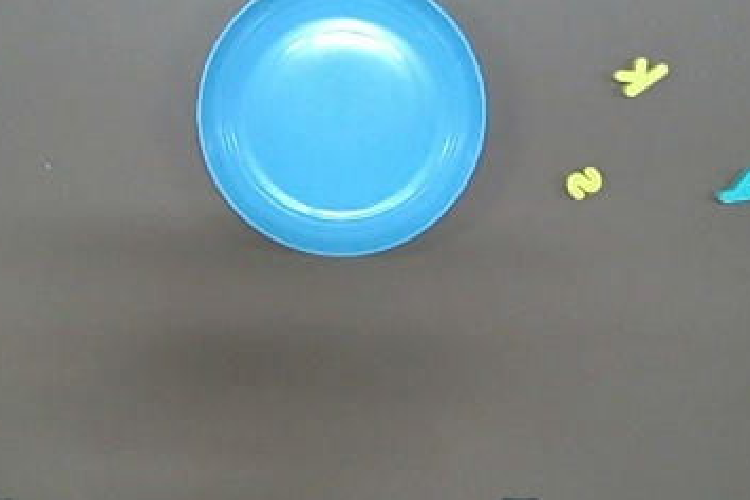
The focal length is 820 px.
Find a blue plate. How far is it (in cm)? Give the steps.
Location: (341, 95)
Endpoints: (199, 112), (484, 112)
Apparent size = 484 - 199 = 285 px
Actual size ~ 19.6 cm
Distance = focal length * actual size / apparent size = 820 * 19.6 / 285 = 56.4 cm
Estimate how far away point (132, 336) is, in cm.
61.7
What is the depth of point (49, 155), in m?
0.59
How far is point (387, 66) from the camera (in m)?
0.57
